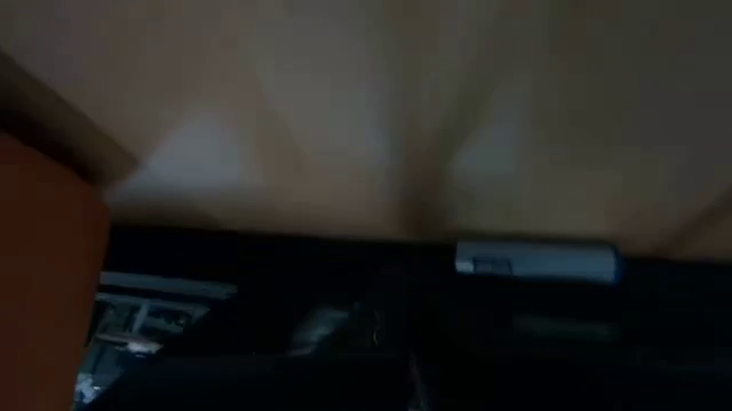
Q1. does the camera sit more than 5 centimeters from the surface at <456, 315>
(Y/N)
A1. Y.

